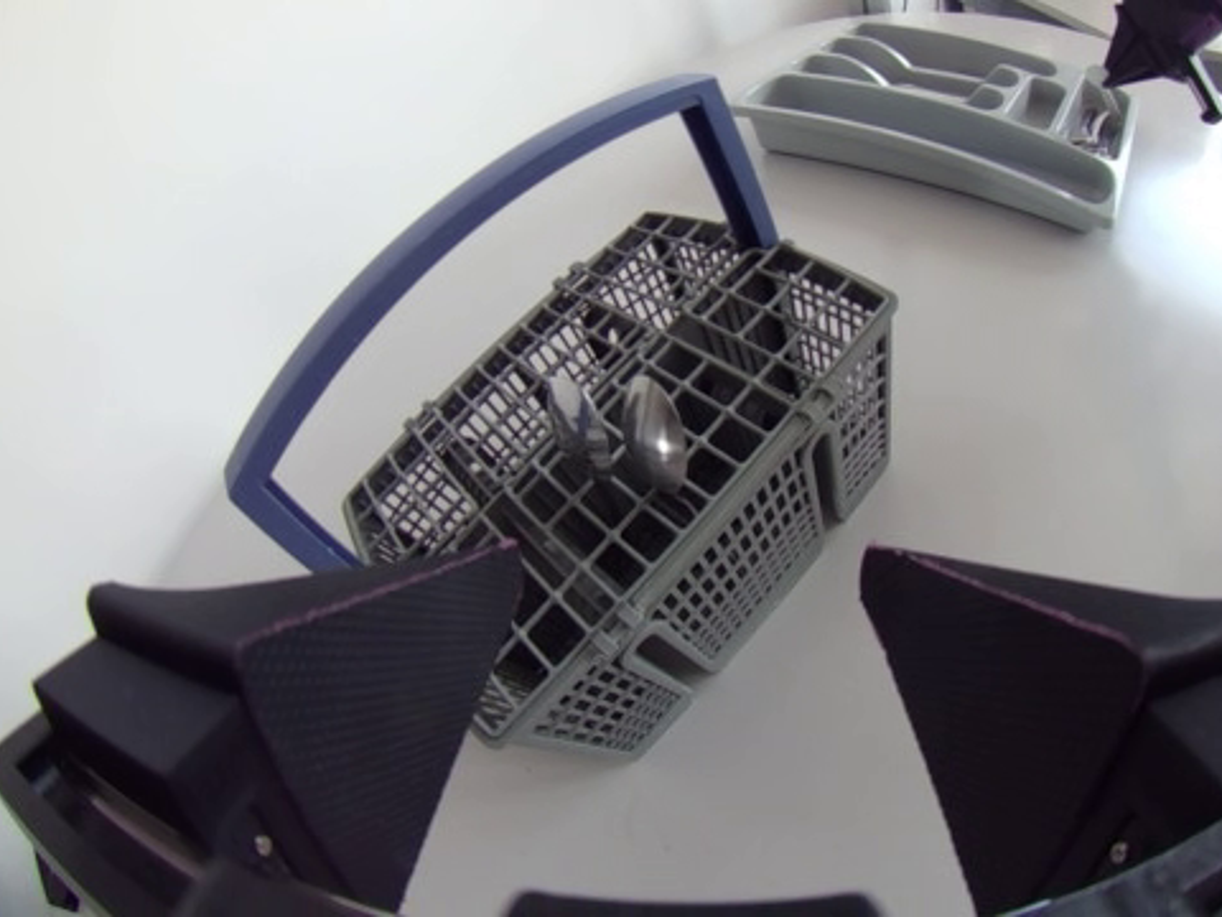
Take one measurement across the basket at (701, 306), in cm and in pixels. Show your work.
Actual size: about 17.9 cm
Opposite edges: (500, 340), (777, 602)
Apparent size = sqrt((777 - 500)^2 + (602 - 340)^2) = 381 px
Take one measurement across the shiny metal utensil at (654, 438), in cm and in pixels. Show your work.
Actual size: about 3.9 cm
Opposite edges: (639, 375), (668, 492)
Apparent size = sqrt((668 - 639)^2 + (492 - 375)^2) = 121 px
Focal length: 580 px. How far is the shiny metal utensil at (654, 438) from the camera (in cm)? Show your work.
Depth = focal length * actual size / apparent size = 580 * 3.9 / 121 = 18.7 cm
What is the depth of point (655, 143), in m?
0.604
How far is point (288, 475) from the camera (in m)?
0.454
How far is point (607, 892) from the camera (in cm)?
20.3
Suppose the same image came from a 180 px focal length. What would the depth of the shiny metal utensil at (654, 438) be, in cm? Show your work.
Depth = focal length * actual size / apparent size = 180 * 3.9 / 121 = 5.8 cm
